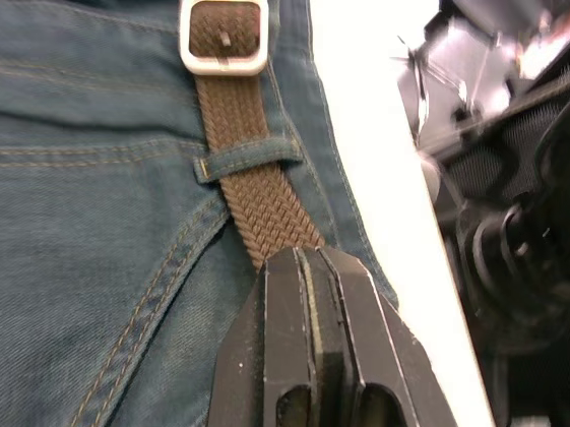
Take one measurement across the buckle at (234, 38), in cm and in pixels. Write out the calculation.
Physical size ≈ 4.0 cm
Endpoints: (180, 38), (267, 38)
Apparent size = 267 - 180 = 87 px
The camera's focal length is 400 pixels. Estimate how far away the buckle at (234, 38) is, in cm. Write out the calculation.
Distance = focal length × physical size / apparent size = 400 × 4.0 / 87 = 18.4 cm
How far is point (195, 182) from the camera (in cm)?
17.1
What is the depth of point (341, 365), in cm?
6.1
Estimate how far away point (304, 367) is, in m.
0.06
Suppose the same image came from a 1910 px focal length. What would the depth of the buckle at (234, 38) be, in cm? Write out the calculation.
Distance = focal length × physical size / apparent size = 1910 × 4.0 / 87 = 87.8 cm
